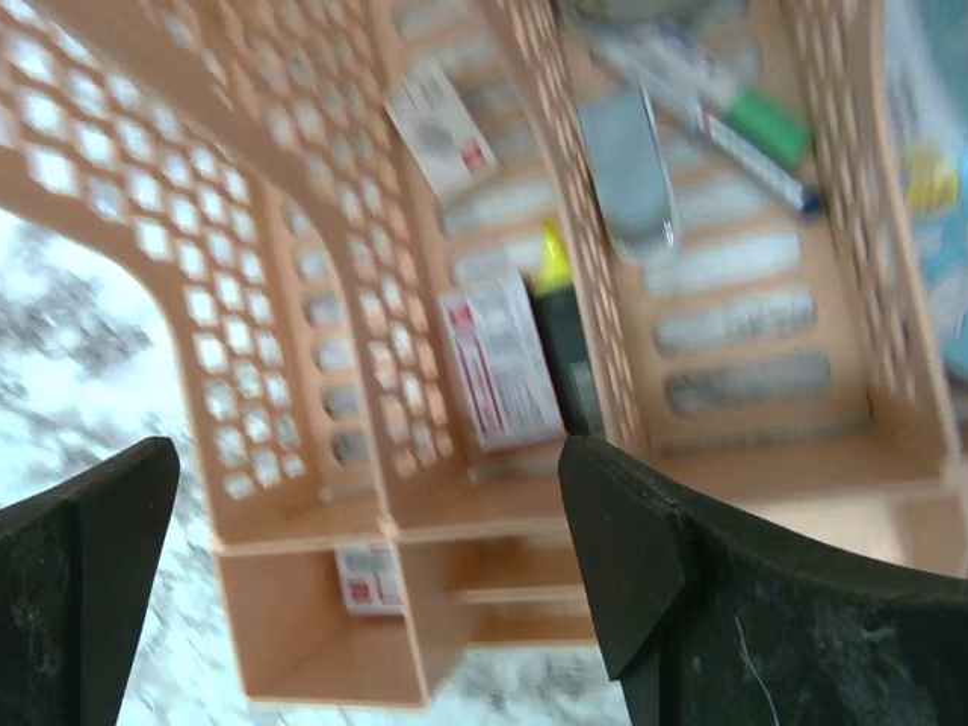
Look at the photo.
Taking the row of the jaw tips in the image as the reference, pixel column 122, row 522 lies below it.
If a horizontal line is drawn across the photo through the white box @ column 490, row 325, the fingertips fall below it.
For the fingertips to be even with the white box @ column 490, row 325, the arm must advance 11.0 cm.
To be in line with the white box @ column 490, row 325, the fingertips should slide 4.7 cm right.
